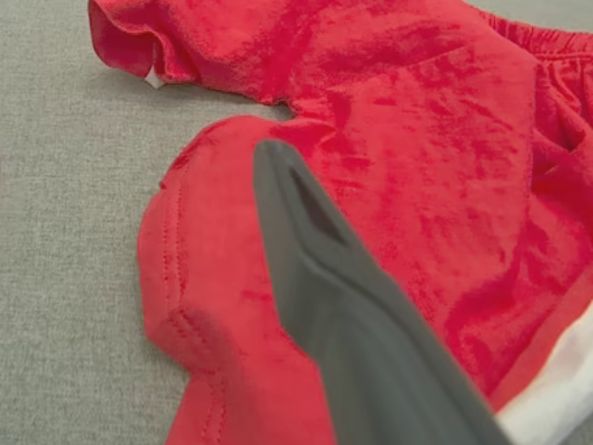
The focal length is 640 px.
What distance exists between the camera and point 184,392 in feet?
0.700

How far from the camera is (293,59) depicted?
31.6 cm

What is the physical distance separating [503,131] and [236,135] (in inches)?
4.09

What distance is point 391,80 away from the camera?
0.300 m

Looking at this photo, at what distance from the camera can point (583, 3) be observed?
517mm

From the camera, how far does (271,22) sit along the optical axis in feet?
1.013

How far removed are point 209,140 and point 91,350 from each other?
0.092 metres

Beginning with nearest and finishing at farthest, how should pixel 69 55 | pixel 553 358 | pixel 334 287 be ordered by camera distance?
pixel 334 287 → pixel 553 358 → pixel 69 55

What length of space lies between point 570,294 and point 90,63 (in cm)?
23.5

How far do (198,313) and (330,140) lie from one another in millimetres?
116

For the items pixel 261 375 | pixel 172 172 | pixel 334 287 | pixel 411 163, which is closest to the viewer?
pixel 334 287

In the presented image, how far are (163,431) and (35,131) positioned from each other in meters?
0.149

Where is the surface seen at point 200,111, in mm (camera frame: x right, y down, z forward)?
(-46, -54, 310)

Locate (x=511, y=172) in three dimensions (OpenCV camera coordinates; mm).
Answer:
(78, -20, 272)

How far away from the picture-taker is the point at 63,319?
216 mm

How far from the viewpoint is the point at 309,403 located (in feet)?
0.633

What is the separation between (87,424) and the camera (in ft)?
0.649

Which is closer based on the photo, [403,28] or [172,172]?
[172,172]

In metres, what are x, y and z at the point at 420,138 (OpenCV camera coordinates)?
(0.049, -0.036, 0.287)

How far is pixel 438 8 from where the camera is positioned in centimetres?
29.6

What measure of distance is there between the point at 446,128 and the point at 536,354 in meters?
0.097

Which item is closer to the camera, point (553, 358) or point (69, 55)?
point (553, 358)

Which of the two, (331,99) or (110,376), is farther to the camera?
(331,99)
